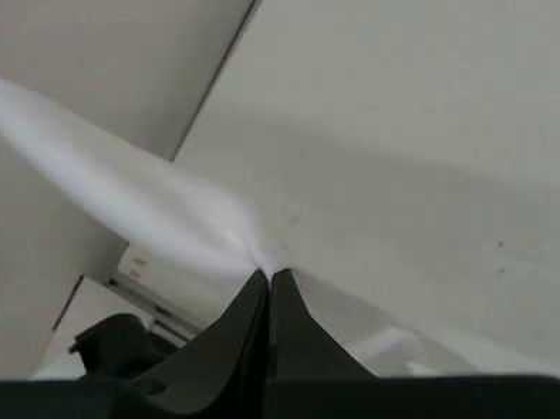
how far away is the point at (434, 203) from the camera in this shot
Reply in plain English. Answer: About 58.6 centimetres.
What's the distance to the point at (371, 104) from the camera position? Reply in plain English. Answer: Around 69.3 centimetres.
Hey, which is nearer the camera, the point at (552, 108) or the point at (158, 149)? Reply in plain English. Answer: The point at (552, 108) is in front.
